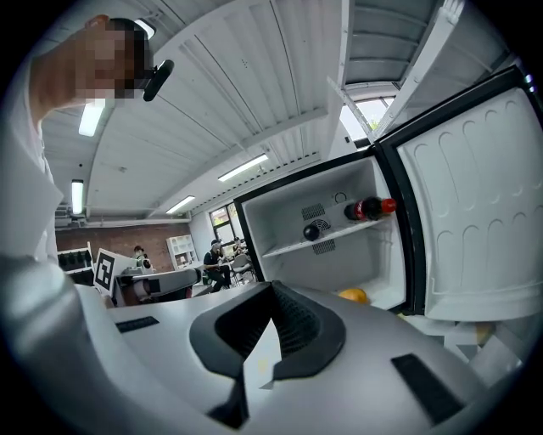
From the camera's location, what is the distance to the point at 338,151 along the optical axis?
3.495 meters

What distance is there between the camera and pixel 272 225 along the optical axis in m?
0.528

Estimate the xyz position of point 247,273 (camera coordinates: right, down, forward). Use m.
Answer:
(-0.642, 1.471, 3.125)

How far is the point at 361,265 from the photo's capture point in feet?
1.438

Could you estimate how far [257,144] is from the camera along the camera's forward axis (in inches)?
86.29

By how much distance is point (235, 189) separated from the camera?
403.5 centimetres

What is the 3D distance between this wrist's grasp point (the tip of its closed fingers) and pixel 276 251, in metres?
0.249

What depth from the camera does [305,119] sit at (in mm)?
1939

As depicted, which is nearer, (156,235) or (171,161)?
(171,161)

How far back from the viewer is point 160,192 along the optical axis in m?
2.679

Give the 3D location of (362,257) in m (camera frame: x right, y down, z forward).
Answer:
(0.361, 0.159, 0.438)

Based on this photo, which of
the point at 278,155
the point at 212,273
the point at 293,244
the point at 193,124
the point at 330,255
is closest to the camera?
the point at 293,244

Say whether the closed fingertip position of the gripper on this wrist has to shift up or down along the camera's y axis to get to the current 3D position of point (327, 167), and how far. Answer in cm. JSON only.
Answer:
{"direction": "up", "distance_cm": 17.4}

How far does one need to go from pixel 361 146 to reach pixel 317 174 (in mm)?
4623

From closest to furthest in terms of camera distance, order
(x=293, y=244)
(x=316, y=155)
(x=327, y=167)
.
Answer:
(x=327, y=167), (x=293, y=244), (x=316, y=155)

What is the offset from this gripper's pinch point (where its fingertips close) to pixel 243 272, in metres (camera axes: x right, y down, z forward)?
(-0.652, 1.235, 2.714)

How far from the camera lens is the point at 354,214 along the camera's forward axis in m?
0.350

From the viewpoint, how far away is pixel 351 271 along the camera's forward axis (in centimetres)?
44.9

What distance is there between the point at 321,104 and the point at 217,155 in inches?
88.13

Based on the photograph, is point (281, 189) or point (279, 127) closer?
point (281, 189)

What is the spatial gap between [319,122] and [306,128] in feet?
0.984

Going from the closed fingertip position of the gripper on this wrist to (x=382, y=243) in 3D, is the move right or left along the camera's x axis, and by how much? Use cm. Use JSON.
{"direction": "right", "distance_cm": 34.6}

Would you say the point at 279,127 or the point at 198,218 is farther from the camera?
the point at 198,218

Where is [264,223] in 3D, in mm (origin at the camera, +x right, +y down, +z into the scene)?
(-27, 24, 443)

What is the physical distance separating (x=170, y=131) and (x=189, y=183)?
1.346 meters

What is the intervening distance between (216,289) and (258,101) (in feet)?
11.691

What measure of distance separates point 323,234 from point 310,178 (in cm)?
16.9
